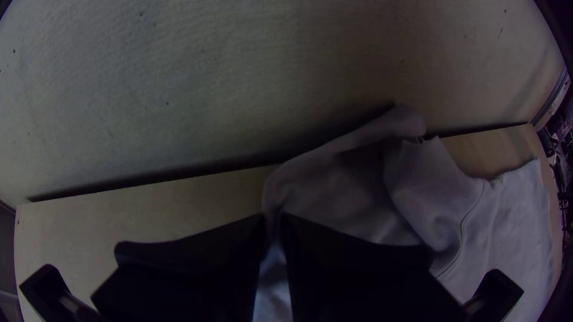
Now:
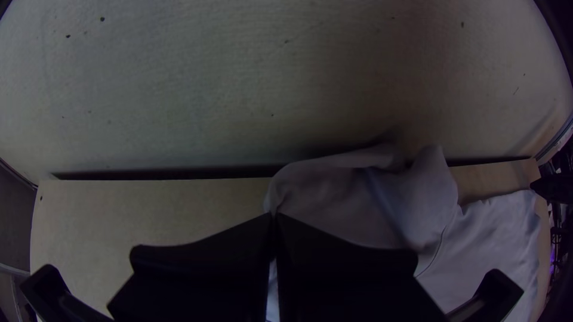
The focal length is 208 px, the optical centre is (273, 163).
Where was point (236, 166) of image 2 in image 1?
[160, 169]
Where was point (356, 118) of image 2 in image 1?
[270, 85]
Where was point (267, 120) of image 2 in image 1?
[160, 110]
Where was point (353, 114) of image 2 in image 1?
[262, 79]
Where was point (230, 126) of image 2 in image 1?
[129, 125]
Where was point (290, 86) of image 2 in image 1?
[162, 62]
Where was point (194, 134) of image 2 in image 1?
[105, 140]
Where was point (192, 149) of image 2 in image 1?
[112, 157]
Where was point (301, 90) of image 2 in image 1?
[176, 63]
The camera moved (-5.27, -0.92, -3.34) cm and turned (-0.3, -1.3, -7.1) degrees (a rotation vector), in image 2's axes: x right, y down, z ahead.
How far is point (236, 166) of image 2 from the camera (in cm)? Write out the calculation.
Match in image 1: (160, 169)
Lens distortion: too large to triangulate
Estimated depth ≈ 18.1 cm
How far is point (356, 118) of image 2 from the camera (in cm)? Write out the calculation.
Match in image 1: (270, 85)
Lens distortion: too large to triangulate
Estimated depth ≈ 13.5 cm
